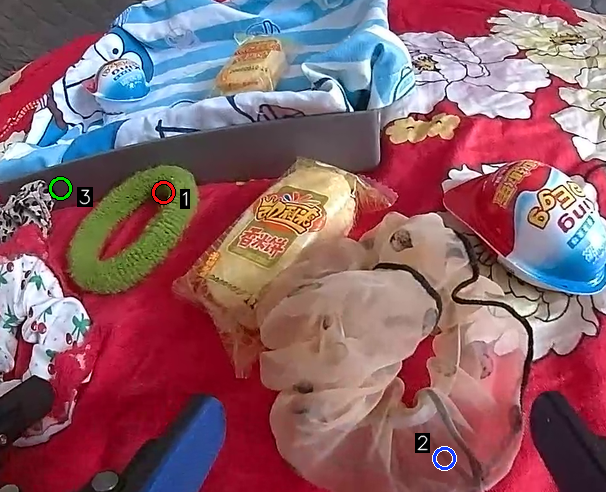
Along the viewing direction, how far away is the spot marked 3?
9.4 in.
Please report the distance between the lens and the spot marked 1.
8.4 in.
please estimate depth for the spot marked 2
3.6 in.
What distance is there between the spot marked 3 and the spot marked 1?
3.9 in.
